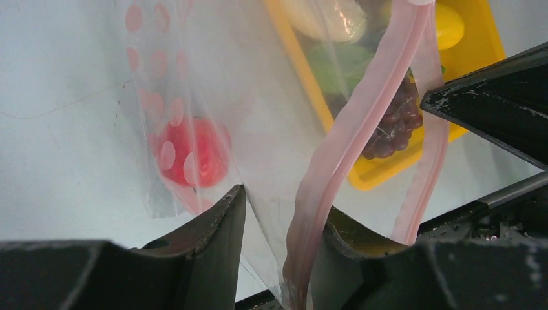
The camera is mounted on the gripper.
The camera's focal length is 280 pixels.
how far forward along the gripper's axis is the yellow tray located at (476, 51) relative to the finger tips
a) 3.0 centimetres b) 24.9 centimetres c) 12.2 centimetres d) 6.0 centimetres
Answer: b
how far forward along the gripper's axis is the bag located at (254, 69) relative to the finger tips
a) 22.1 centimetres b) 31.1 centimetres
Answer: a
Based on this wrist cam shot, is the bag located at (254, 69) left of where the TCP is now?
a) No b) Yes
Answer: b
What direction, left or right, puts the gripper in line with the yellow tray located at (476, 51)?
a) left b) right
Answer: b
